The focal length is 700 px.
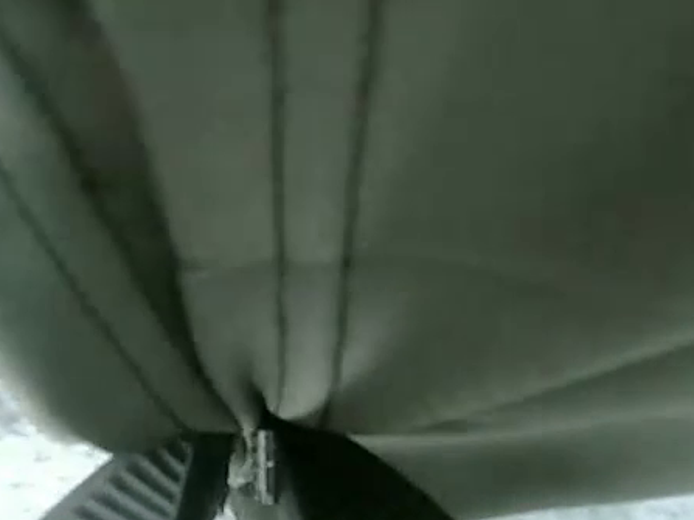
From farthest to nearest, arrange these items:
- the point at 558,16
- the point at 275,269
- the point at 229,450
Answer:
the point at 229,450 → the point at 275,269 → the point at 558,16

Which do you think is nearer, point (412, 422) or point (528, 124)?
point (528, 124)

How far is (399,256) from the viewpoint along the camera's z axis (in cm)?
9.2

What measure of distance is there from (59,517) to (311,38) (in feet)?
0.224

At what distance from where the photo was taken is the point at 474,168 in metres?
0.083

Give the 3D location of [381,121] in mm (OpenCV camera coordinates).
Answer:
(4, -15, 76)

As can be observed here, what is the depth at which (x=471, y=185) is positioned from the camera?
85mm

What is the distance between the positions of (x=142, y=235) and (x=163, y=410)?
0.113 ft

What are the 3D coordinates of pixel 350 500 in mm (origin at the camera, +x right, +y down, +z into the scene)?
(0, 34, 98)

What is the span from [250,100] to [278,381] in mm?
51

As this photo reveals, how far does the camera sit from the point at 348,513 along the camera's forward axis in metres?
0.095

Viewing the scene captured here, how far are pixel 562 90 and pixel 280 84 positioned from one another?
3.0 centimetres

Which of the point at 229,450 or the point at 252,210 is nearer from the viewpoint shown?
the point at 252,210

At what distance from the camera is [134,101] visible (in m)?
0.070

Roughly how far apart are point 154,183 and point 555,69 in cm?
4.4

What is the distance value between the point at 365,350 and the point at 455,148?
38 mm

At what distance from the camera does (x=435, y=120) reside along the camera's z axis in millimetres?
77

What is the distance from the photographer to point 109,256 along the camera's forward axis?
0.084m

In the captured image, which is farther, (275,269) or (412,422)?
(412,422)

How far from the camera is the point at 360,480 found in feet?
0.334

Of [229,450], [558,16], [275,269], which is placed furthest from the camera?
[229,450]

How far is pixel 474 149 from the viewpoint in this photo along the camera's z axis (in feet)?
0.265

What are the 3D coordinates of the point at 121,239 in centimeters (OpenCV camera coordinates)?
(-2.7, -0.2, 8.2)
